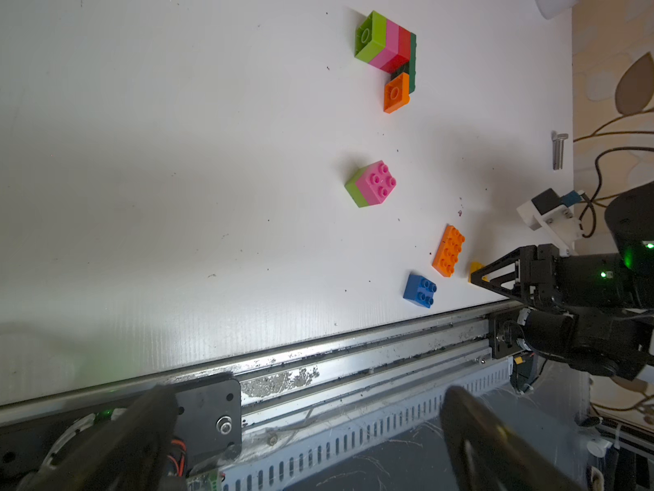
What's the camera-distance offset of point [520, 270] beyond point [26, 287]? Approximately 0.196 metres.
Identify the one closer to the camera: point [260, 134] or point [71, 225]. Point [71, 225].
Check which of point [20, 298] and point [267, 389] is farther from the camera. Point [267, 389].
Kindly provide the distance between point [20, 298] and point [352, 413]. Approximately 0.315 metres.
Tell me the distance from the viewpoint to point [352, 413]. Approximately 0.316 metres.
